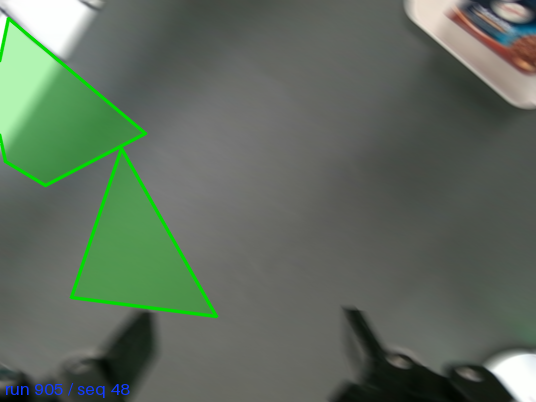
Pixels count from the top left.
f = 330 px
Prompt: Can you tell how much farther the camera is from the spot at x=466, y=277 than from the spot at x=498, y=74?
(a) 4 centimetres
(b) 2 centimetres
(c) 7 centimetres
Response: (c)

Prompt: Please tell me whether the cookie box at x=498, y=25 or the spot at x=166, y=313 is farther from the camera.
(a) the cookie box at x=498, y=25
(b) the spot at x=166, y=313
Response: (b)

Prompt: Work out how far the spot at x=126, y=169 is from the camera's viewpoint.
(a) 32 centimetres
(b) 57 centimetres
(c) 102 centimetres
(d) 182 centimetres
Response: (b)

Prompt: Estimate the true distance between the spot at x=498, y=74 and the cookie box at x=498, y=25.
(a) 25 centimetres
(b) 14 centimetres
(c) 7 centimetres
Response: (c)

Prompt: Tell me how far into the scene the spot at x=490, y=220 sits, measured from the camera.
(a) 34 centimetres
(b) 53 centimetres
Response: (b)

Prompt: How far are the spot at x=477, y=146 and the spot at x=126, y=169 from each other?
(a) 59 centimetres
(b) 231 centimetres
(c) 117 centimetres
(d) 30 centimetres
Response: (a)

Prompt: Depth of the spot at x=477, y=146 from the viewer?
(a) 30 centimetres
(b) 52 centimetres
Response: (b)

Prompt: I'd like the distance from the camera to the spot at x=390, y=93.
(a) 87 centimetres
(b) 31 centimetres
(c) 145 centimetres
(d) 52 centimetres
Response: (d)

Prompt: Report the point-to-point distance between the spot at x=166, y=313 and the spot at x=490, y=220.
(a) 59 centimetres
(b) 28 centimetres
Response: (a)

